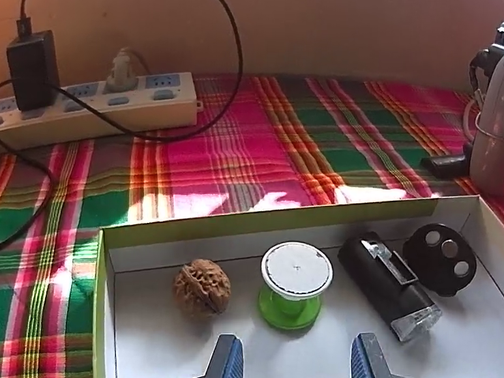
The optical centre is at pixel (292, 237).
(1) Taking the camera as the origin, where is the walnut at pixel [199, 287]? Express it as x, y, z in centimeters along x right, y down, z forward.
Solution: (-4.5, 2.1, 18.5)
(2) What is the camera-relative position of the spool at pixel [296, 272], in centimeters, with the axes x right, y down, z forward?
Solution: (0.1, 1.4, 18.9)
